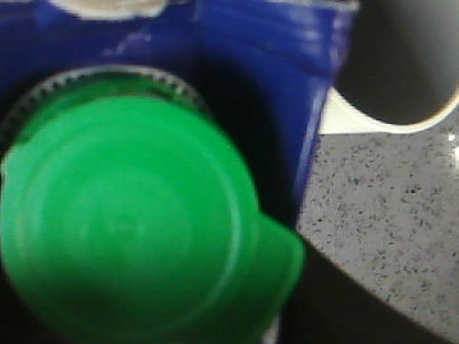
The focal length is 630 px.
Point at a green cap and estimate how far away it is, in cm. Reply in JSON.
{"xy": [138, 246], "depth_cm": 7.1}
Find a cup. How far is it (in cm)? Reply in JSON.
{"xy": [405, 76], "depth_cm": 26.4}
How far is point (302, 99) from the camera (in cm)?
8.0
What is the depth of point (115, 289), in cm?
7.1
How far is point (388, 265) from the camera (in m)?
0.34
